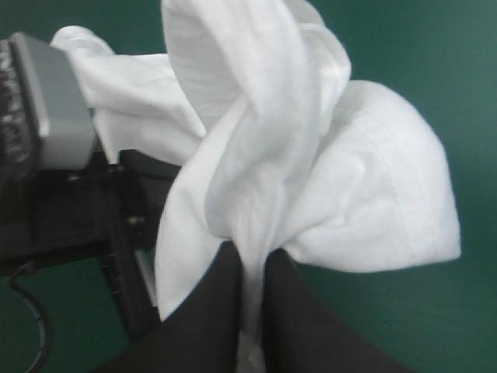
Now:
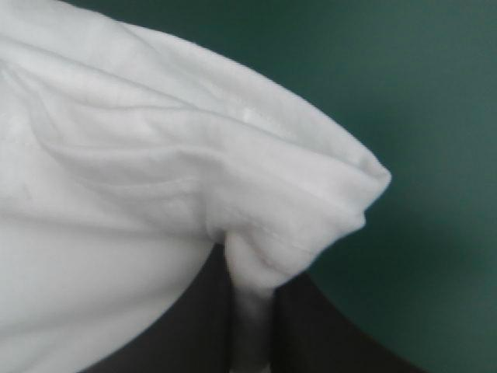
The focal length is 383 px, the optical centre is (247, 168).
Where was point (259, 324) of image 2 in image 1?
moved
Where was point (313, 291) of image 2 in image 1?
on the gripper
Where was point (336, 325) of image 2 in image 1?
on the gripper
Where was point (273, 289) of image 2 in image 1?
on the gripper
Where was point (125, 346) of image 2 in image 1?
on the gripper
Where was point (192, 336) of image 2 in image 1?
on the gripper
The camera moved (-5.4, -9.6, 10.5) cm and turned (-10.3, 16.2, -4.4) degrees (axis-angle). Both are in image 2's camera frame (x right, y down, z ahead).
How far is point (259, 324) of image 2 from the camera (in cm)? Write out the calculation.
Match in image 1: it moved, so can't triangulate
Estimated depth ≈ 10.0 cm
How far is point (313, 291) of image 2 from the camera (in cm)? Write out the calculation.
Match in image 1: it moves with the camera, so can't triangulate
Estimated depth ≈ 8.9 cm
